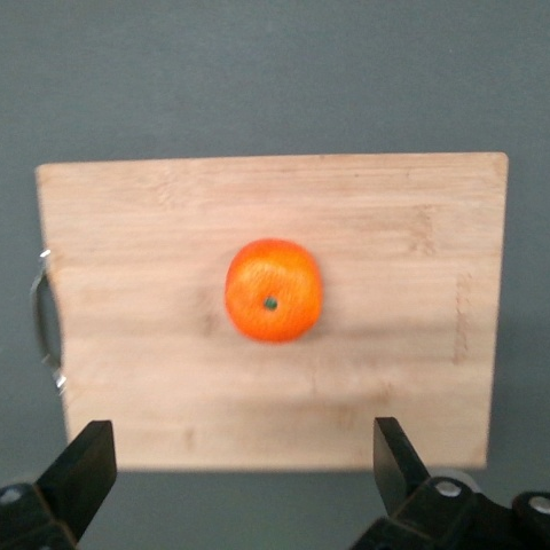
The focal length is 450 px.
How far forward along the gripper's axis does the orange seen at [273, 291] sit relative to the gripper's fingertips?
A: 7 cm
B: 4 cm
C: 11 cm
C
What's the spacing between the jaw tips and the board seen at [133, 229]?
A: 13 cm
B: 21 cm
C: 51 cm
D: 32 cm
B
Which way in the onboard image, up or down, gets the tool pointing at the orange seen at [273, 291]?
A: up
B: down
A
